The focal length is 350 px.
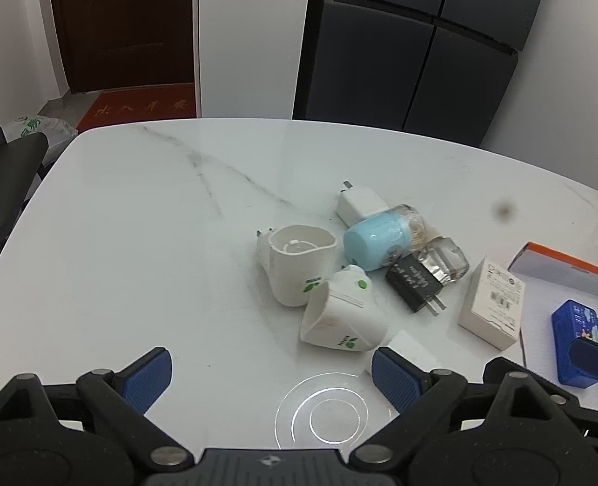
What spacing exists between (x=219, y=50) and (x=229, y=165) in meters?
0.843

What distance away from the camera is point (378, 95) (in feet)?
3.975

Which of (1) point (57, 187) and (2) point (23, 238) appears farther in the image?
(1) point (57, 187)

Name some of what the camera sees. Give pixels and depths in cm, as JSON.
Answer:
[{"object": "white marble table", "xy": [144, 243], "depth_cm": 30.4}]

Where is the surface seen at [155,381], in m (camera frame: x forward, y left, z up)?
(0.114, 0.053, -0.051)

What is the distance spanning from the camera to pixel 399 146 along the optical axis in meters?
0.471

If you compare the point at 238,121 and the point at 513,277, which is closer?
the point at 513,277

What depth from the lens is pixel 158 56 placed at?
175.9 cm

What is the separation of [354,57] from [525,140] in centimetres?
75.4

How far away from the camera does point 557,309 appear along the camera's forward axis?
307 mm

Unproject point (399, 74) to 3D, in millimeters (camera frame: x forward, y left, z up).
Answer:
(1138, -374, 622)

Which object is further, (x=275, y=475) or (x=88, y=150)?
(x=88, y=150)

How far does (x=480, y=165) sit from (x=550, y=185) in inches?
6.98

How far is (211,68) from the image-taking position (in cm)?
105.3

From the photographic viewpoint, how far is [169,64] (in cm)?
180.7

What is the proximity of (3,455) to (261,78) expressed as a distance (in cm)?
123.4

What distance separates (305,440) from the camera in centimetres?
21.6

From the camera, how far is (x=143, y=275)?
28.2 centimetres
